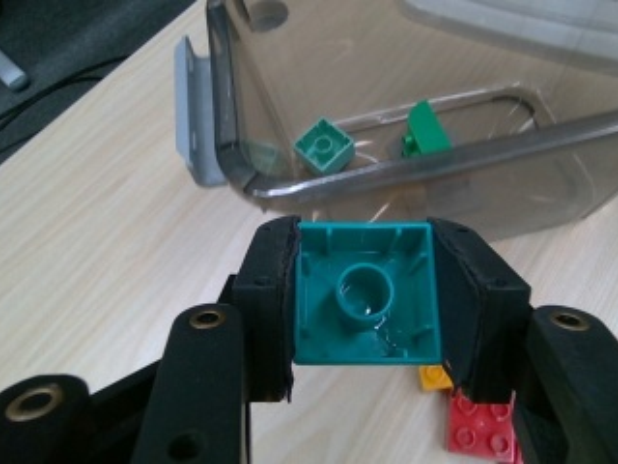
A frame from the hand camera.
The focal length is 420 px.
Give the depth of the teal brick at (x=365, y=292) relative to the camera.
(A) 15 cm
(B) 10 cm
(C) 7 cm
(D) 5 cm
(B) 10 cm
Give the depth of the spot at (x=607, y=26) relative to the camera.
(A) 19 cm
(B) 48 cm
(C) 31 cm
(C) 31 cm
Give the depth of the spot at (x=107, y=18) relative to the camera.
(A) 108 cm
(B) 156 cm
(B) 156 cm
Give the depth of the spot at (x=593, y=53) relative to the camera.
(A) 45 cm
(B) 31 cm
(B) 31 cm
